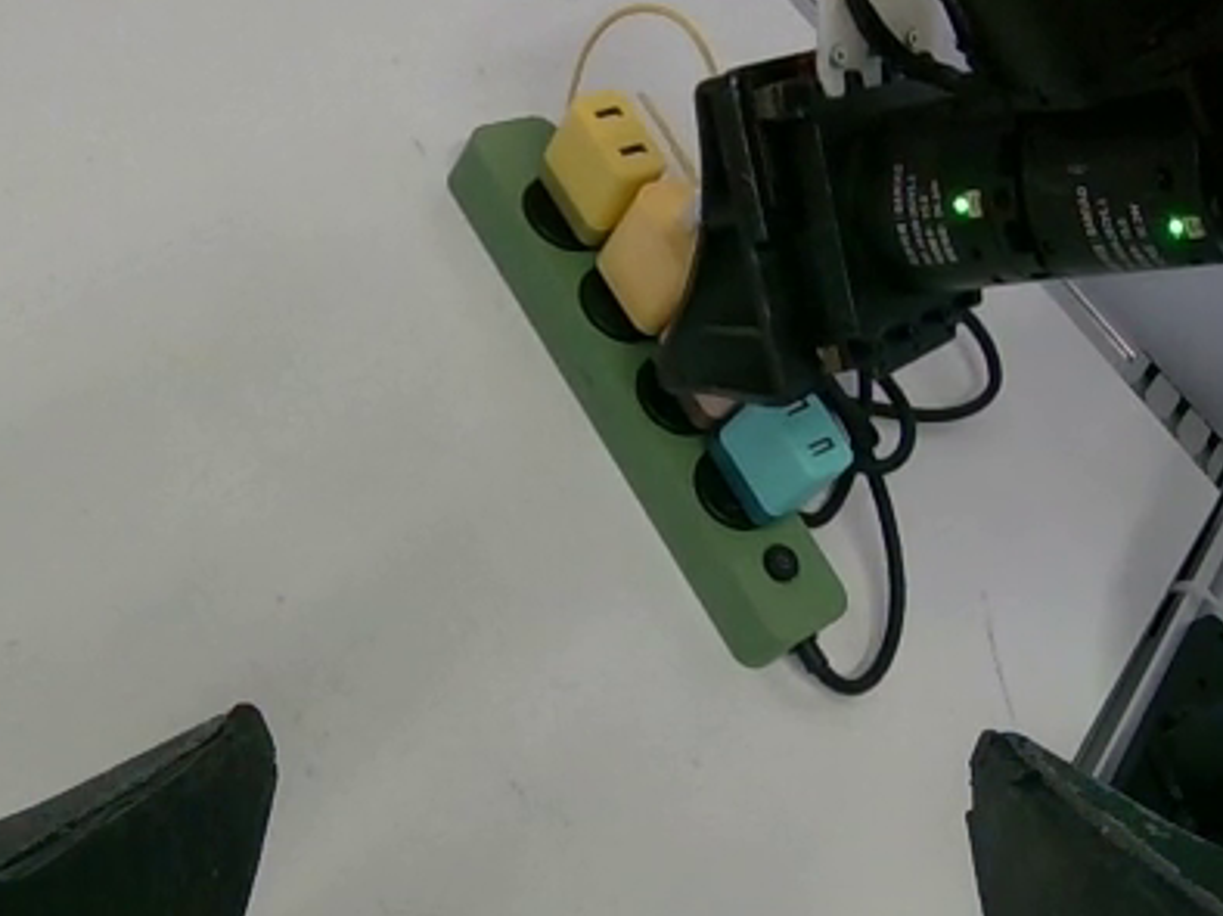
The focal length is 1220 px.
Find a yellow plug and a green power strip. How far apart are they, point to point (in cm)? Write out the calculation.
Yellow plug: at (597, 163), depth ≈ 47.3 cm
Green power strip: at (765, 582), depth ≈ 48.5 cm
Offset in the image plane ≈ 17.6 cm
Depth offset = 48.5 - 47.3 = 1.2 cm
Straight-line distance = sqrt(offset in the image plane^2 + depth offset^2) = sqrt(17.6^2 + 1.2^2) = 17.6 cm
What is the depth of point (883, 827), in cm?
50.3
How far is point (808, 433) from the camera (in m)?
0.459
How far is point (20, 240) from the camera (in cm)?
41.8
